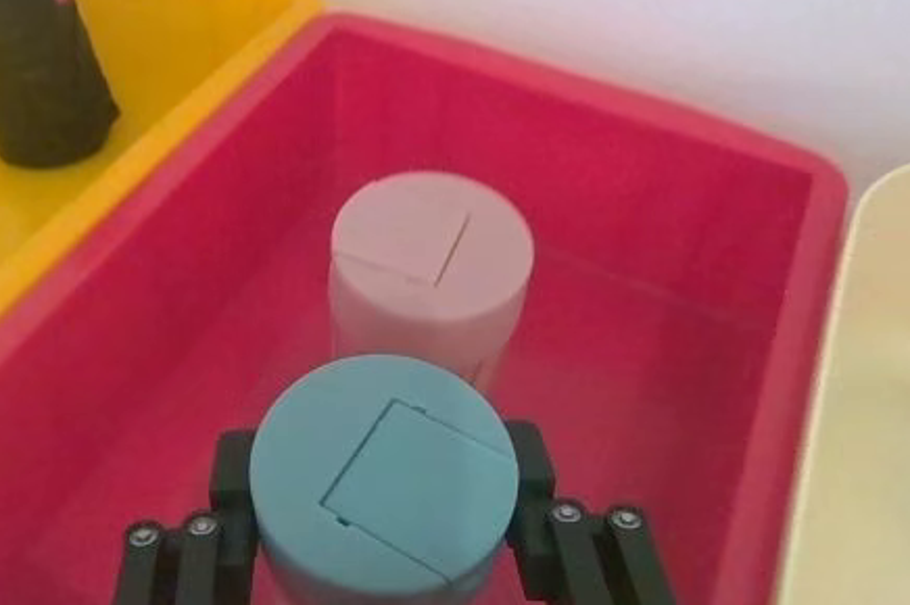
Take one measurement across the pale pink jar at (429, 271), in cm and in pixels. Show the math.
Real size ≈ 4.8 cm
Edge pixels: (329, 247), (526, 295)
Size in pixels = √((526 - 329)² + (295 - 247)²) = 203 px
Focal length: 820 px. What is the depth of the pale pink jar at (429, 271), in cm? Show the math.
Distance from the camera = focal length × real size / size in pixels = 820 × 4.8 / 203 = 19.4 cm
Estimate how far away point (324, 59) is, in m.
0.283
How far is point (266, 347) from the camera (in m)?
0.277
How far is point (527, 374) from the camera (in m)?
0.271
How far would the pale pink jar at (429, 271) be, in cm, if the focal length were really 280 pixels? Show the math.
Distance from the camera = focal length × real size / size in pixels = 280 × 4.8 / 203 = 6.6 cm
